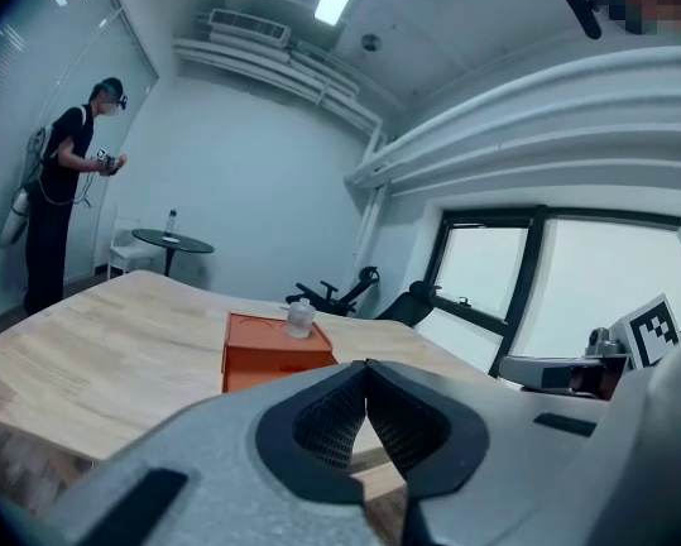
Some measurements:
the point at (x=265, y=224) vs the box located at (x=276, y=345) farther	The point at (x=265, y=224)
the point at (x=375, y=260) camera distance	2.21 m
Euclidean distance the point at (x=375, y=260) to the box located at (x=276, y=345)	1.92 m
